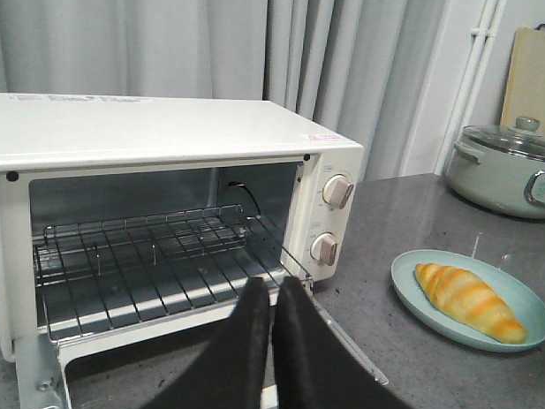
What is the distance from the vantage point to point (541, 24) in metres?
1.031

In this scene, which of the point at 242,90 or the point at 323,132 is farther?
the point at 242,90

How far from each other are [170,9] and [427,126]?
661 millimetres

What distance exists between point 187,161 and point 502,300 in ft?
1.380

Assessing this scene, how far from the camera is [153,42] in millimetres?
618

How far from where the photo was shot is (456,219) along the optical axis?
2.796ft

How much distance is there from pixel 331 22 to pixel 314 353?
2.558 feet

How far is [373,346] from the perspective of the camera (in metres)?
0.492

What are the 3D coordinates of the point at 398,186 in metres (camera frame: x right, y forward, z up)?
(0.283, 0.975, 0.040)

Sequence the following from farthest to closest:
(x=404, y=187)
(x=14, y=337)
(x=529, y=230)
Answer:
(x=404, y=187)
(x=529, y=230)
(x=14, y=337)

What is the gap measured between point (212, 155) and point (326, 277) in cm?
24.3

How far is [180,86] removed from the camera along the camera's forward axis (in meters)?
0.659

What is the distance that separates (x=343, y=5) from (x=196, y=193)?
420mm

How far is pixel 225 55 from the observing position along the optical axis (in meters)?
0.690

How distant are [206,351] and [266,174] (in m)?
0.464

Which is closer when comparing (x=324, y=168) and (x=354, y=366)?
(x=354, y=366)

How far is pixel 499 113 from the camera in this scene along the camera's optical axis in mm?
1107

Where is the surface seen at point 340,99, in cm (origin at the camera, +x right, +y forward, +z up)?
(13.2, 83.9, 20.5)

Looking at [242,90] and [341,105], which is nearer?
[242,90]

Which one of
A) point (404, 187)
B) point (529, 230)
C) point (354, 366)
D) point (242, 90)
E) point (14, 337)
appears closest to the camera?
point (354, 366)

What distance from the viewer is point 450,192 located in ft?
3.247

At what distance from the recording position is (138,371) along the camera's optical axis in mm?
413

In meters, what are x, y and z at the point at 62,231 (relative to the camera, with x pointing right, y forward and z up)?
(-0.251, 0.528, -0.032)
